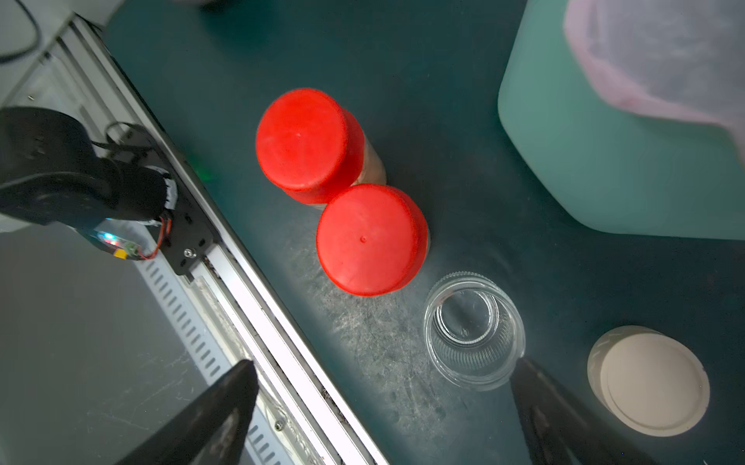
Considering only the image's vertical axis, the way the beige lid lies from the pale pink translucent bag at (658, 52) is down.
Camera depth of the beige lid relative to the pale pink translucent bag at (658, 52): farther.
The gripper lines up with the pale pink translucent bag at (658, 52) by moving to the right.
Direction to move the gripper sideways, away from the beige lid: left.
